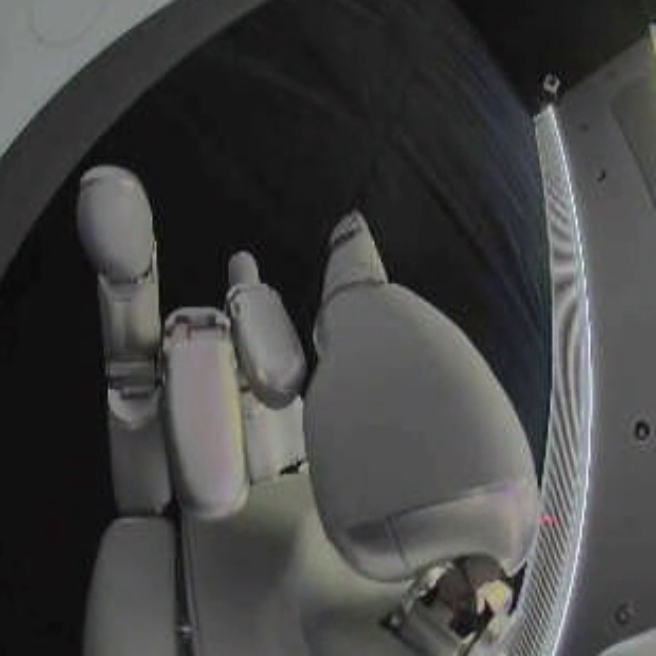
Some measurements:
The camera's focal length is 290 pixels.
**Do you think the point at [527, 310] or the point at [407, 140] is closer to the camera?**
point at [407, 140]

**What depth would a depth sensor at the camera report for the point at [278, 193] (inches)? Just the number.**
27.7

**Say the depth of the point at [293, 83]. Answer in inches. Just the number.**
30.4

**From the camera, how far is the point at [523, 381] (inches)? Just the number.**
41.1

